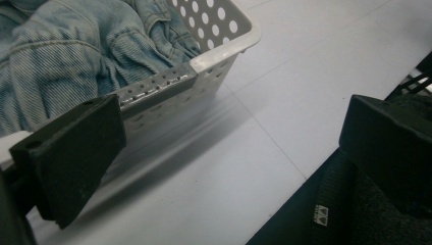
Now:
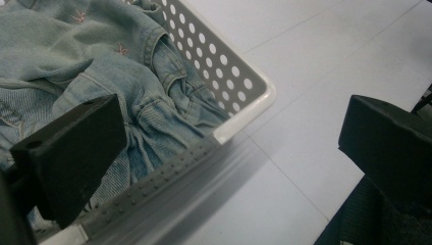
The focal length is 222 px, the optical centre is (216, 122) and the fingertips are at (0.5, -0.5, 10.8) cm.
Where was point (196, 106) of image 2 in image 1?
[179, 53]
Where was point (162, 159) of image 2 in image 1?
[132, 83]
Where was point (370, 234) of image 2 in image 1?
[344, 197]
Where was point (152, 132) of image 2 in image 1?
[126, 62]
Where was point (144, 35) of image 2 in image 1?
out of view
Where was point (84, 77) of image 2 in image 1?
[55, 2]
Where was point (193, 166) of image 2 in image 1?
[165, 89]
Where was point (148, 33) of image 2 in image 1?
out of view
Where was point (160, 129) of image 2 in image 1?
[134, 58]
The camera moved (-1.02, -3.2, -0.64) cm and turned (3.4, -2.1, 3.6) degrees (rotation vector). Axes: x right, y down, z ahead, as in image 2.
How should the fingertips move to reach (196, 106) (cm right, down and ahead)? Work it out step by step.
Match in image 1: (179, 53)
Lens distortion: small
Corrected for the turn = (179, 53) rotated by (-3.4, 2.1, -3.6) degrees = (184, 70)
Disparity in y = 70 - 106 = -36 px
Pixels from centre = 70 - 122 = -52 px
Depth = (focal length × move down - pixels from centre × move ahead) / disparity = (222 × (-3.2) - (-52) × (-0.64)) / (-36) = (-710.4 - 33.28) / (-36) = -743.68 / (-36) = 20.7 cm
Right of the camera = (x - centre x) × depth / focal length = (196 - 216) × 20.7 / 222 = -1.9 cm
Down from the camera = (y - centre y) × depth / focal length = (106 - 122) × 20.7 / 222 = -1.5 cm
Offset = (right, down, depth) - fingertips = (-1.9, -1.5, 20.7) - (0.5, -0.5, 10.8) = (-2.4, -1.0, 9.9) cm
Between the fingers? no
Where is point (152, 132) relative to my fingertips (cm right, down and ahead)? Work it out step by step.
Match in image 1: (126, 62)
Lens distortion: small
Corrected for the turn = (126, 62) rotated by (-3.4, 2.1, -3.6) degrees = (133, 82)
Disparity in y = 82 - 132 = -50 px
Pixels from centre = 82 - 122 = -40 px
Depth = (focal length × move down - pixels from centre × move ahead) / disparity = (222 × (-3.2) - (-40) × (-0.64)) / (-50) = (-710.4 - 25.6) / (-50) = -736 / (-50) = 14.7 cm
Right of the camera = (x - centre x) × depth / focal length = (152 - 216) × 14.7 / 222 = -4.2 cm
Down from the camera = (y - centre y) × depth / focal length = (132 - 122) × 14.7 / 222 = 0.7 cm
Offset = (right, down, depth) - fingertips = (-4.2, 0.7, 14.7) - (0.5, -0.5, 10.8) = (-4.7, 1.2, 3.9) cm
Between the fingers? no
